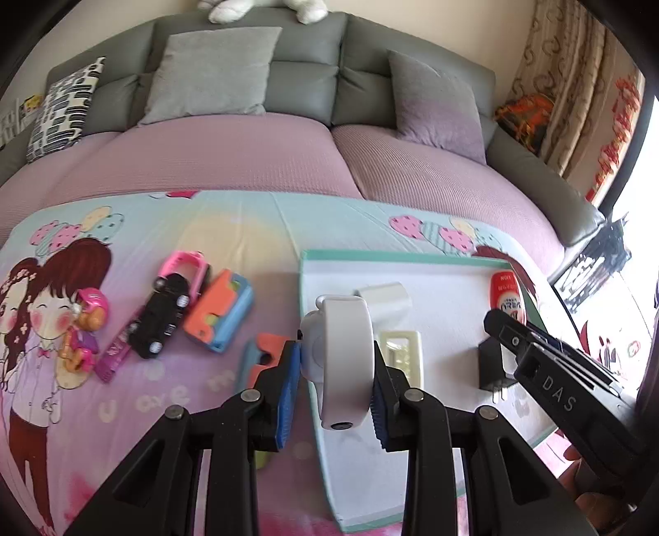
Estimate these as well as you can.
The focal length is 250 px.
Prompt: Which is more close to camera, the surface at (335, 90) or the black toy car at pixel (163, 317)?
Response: I'd say the black toy car at pixel (163, 317).

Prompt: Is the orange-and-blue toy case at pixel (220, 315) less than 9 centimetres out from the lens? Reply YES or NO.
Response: NO

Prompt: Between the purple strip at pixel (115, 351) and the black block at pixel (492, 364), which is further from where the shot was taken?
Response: I'd go with the black block.

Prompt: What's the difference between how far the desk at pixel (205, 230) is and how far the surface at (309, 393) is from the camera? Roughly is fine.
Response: By about 9 centimetres.

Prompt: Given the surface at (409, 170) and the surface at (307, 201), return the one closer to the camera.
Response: The surface at (307, 201) is closer.

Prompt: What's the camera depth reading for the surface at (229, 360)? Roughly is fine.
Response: Around 18 centimetres.

